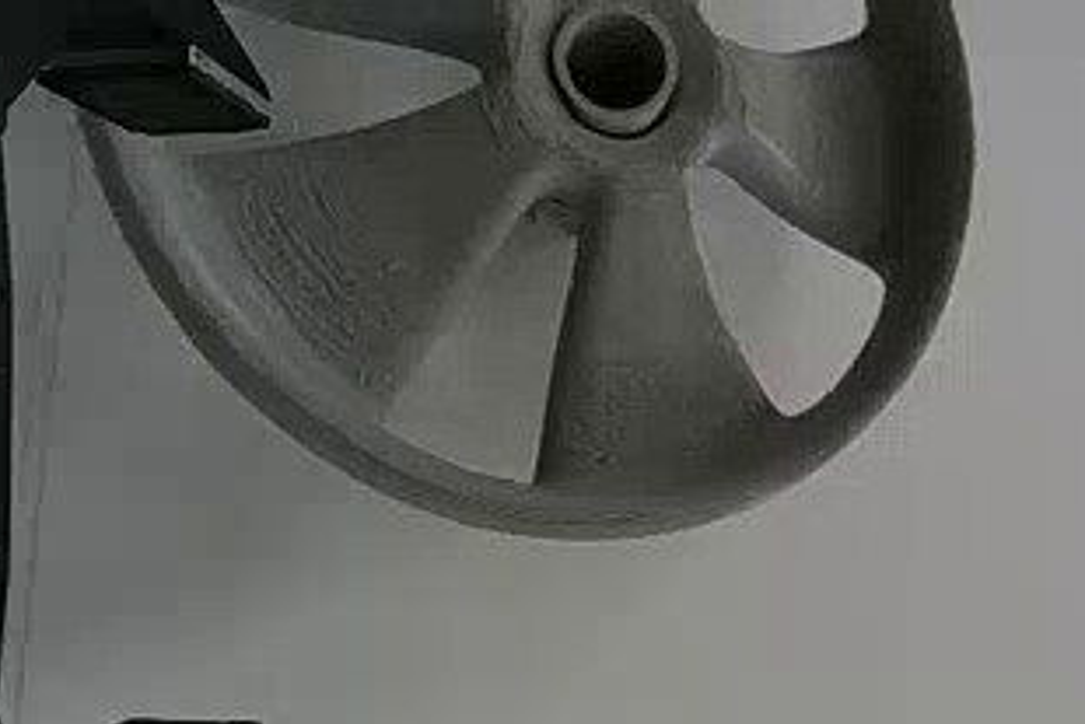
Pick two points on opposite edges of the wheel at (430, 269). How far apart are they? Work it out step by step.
Physical size ≈ 25.9 cm
Endpoints: (148, 269), (953, 269)
Size in pixels = 953 - 148 = 805 px
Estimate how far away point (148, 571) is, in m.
0.297
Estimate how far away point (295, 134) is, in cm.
31.7
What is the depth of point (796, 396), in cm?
36.1
